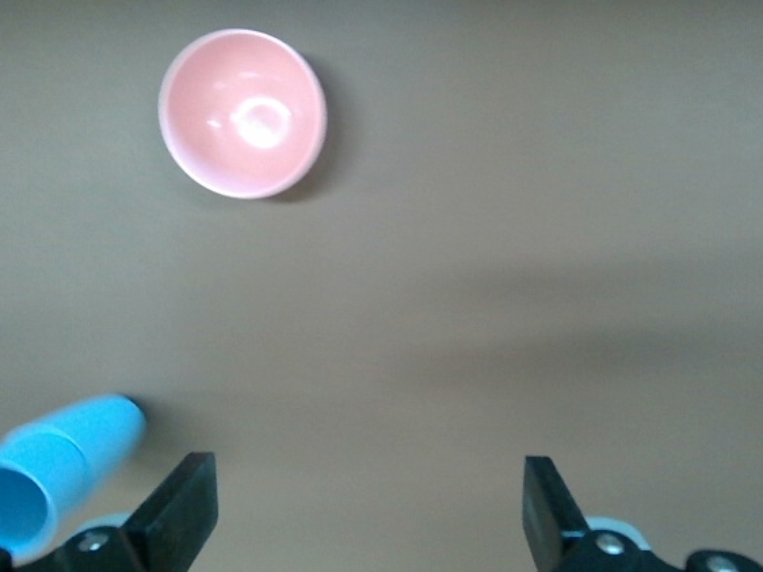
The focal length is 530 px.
[request] To aim at the pink bowl @ column 241, row 99, where should the TCP go, across and up or down in mm?
[reply] Left 135 millimetres; up 182 millimetres
[request] If the end effector travels 540 millimetres straight along where it's pointed, does it stop short of the pink bowl @ column 241, row 99? Write 1 for yes and 0 for no.
[reply] 0
